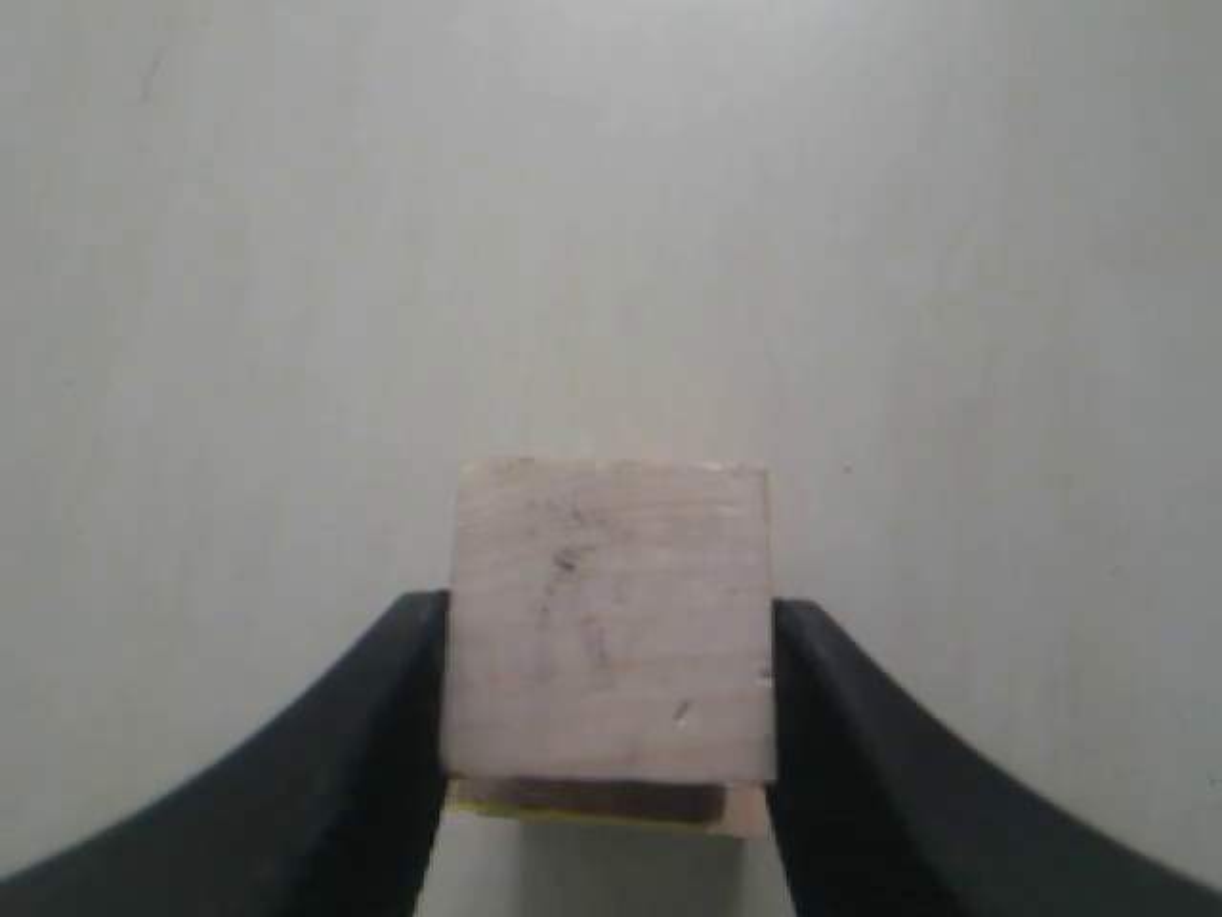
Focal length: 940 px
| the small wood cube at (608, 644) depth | 4.0 inches |
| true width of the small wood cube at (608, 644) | 1.5 inches |
